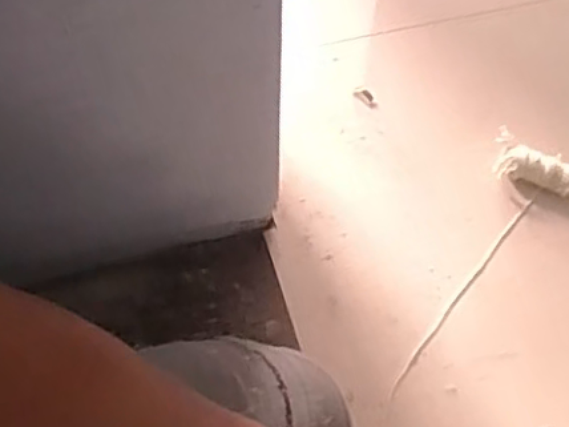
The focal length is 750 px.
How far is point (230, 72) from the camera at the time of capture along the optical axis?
1.888 ft

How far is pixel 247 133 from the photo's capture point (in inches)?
25.13

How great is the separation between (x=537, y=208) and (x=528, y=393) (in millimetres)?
206

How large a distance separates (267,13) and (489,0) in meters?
0.512

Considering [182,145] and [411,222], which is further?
[411,222]

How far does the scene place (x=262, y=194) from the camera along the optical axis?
0.726 m

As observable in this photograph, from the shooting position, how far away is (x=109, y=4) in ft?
1.611

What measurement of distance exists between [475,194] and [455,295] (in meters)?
0.118

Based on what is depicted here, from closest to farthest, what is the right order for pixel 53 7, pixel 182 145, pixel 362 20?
pixel 53 7
pixel 182 145
pixel 362 20

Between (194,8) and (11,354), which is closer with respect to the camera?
(11,354)

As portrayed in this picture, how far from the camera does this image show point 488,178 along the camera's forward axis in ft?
2.629

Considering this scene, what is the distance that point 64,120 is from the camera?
569 millimetres

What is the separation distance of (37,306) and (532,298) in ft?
1.703

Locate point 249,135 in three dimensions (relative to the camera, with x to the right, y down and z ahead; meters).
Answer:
(-0.030, -0.068, 0.641)

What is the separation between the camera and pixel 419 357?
28.26 inches

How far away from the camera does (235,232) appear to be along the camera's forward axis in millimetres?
773

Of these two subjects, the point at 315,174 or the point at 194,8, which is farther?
the point at 315,174

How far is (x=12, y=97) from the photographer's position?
0.537 metres

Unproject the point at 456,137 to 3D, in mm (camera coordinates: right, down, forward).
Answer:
(195, -86, 837)

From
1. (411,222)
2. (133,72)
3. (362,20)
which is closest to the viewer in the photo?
(133,72)

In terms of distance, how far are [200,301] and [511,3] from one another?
0.552 meters

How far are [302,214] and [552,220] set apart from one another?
0.880 feet

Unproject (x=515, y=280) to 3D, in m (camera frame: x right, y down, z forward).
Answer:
(0.236, 0.068, 0.757)
